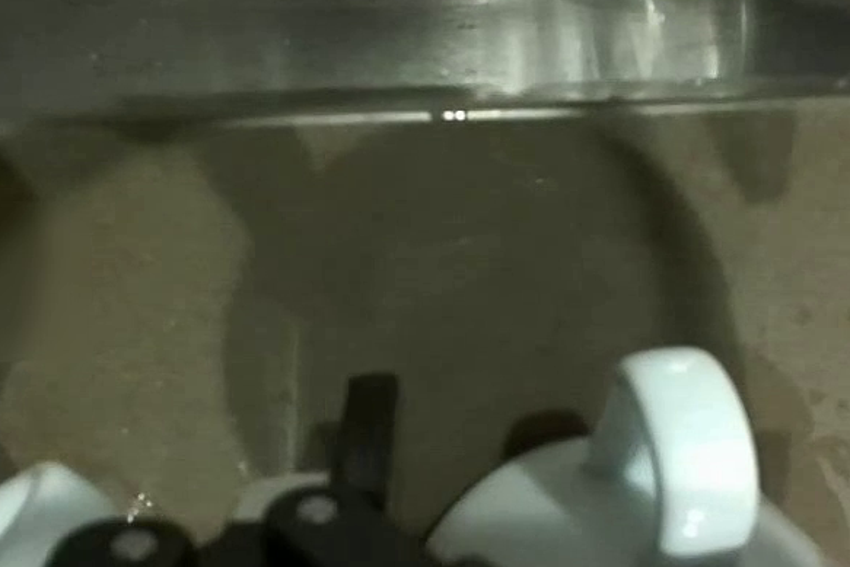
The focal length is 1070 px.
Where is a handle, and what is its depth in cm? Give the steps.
Pixel: (669, 445)
Edge pixels: (655, 350), (685, 560)
Size in the image = √((685 - 655)² + (560 - 350)²) = 212 px
Actual size ≈ 3.0 cm
Distance from the camera = focal length × actual size / size in the image = 1070 × 3.0 / 212 = 15.1 cm
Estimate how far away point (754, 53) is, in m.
0.332
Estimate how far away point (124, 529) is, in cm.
11.0
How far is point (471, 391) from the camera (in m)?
0.200
